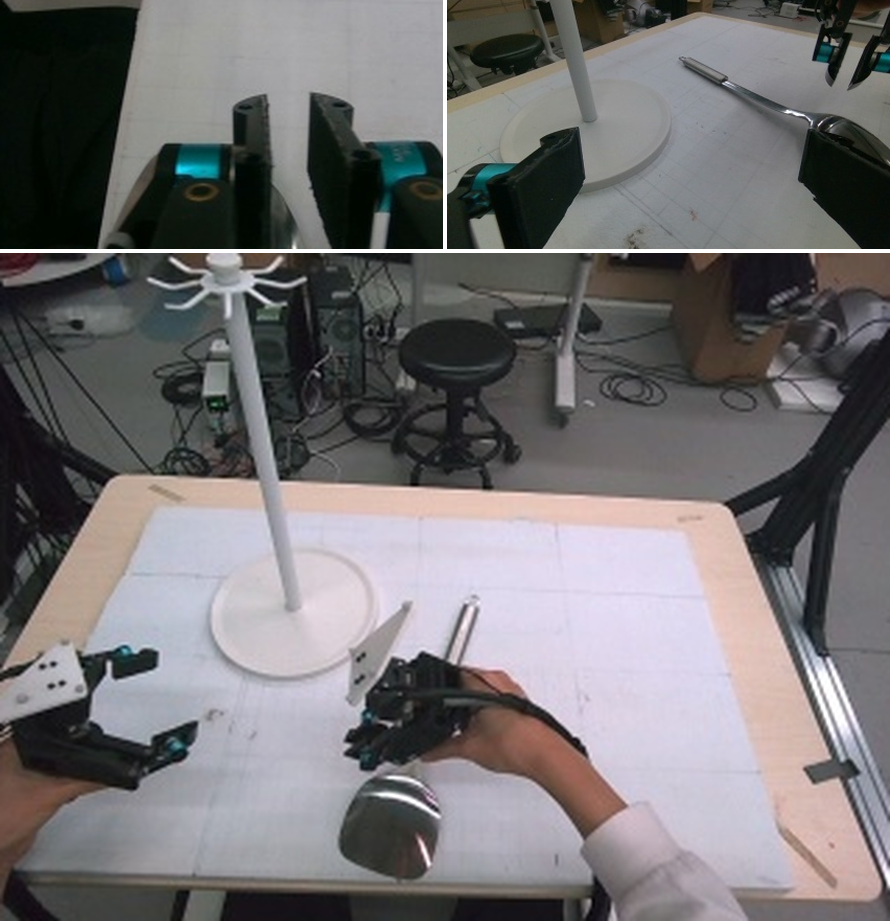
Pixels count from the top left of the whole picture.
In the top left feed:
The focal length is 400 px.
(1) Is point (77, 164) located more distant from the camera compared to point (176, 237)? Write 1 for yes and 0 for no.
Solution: 1
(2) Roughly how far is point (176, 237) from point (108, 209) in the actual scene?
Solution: 0.156 m
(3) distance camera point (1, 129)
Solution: 0.366 m
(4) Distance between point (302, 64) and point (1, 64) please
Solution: 0.314 m
